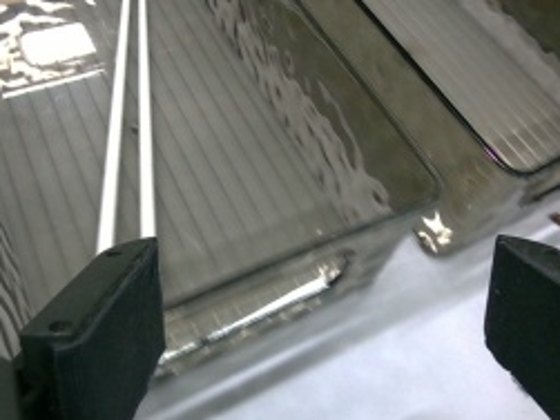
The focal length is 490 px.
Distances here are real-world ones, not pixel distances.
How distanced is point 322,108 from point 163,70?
0.110 m

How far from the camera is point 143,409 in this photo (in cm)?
19.1

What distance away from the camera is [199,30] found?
30.8 cm

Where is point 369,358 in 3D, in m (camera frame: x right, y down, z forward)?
(0.040, 0.066, 0.213)

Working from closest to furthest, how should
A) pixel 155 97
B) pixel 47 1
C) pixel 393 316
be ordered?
pixel 393 316
pixel 155 97
pixel 47 1

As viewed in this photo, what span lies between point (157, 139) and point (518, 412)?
0.220m

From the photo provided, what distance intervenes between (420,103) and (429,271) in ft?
0.276

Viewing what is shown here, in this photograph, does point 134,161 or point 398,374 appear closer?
point 398,374

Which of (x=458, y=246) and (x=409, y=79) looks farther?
(x=458, y=246)

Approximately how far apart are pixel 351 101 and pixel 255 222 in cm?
7.5

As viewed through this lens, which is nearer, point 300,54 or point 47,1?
point 300,54

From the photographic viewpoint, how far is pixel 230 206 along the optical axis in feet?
0.802

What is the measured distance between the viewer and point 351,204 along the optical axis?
0.774 ft

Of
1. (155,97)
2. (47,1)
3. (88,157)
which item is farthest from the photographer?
(47,1)

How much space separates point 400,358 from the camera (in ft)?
0.704

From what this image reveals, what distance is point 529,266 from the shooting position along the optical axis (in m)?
0.085

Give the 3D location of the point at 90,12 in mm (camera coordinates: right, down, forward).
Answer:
(-117, -122, 307)

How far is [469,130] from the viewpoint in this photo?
0.188m

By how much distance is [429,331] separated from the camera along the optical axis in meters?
0.223

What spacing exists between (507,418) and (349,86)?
160 millimetres

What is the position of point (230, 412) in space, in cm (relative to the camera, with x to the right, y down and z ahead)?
(-2.0, 8.3, 19.5)

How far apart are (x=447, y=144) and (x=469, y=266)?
7.6 cm

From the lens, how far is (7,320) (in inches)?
6.44
